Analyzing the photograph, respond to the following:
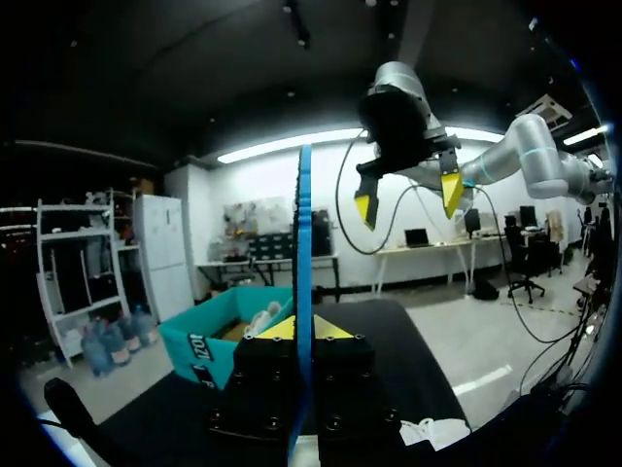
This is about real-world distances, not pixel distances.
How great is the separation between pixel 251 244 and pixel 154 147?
237.4 centimetres

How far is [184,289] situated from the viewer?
288.5 cm

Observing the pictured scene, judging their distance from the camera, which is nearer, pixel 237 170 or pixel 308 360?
pixel 308 360

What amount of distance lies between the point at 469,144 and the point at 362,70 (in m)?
2.328

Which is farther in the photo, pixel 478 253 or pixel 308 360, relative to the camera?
pixel 478 253

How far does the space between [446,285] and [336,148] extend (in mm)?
2882

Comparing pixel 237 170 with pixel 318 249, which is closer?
pixel 318 249

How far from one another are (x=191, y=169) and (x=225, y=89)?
1570 mm

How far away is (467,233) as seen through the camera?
8.267 feet

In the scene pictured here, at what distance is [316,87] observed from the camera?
249.7 centimetres

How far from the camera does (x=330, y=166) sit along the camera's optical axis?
3163 mm

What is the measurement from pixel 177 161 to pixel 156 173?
0.631 metres

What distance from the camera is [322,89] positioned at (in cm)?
255.8

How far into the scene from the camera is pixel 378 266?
10.047 ft

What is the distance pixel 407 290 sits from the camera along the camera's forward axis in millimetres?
2920

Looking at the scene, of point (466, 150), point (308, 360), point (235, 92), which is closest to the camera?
point (308, 360)

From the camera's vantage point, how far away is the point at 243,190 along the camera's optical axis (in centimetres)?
352.1

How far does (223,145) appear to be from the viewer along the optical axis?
9.876ft

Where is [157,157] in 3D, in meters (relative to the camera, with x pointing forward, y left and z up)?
(2.591, 2.632, 1.398)

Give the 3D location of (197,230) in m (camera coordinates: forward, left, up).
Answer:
(3.236, 2.004, 0.151)

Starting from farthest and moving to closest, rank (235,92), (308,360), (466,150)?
(466,150), (235,92), (308,360)

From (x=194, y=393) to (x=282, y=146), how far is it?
321.6 centimetres

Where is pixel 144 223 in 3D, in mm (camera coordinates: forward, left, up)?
(2161, 2328, 214)
